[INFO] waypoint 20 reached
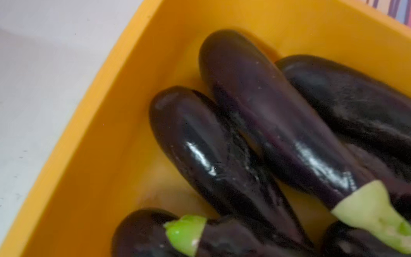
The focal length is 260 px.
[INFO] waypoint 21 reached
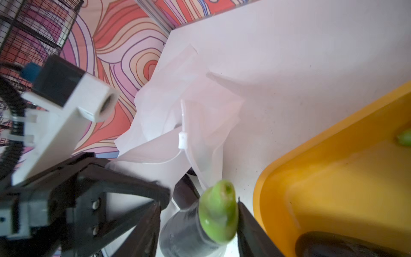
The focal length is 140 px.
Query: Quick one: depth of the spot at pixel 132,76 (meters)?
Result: 0.597 m.
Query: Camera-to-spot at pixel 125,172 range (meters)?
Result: The depth is 0.139 m.
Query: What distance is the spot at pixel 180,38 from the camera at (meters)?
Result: 0.544 m from the camera.
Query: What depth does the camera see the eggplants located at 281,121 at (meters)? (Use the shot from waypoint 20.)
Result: I'd say 0.127 m.
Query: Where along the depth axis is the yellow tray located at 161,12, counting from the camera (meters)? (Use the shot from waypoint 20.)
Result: Estimated at 0.133 m.
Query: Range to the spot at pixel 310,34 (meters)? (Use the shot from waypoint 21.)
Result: 0.250 m, roughly.
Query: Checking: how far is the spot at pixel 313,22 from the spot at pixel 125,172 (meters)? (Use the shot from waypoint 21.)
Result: Best guess: 0.366 m.
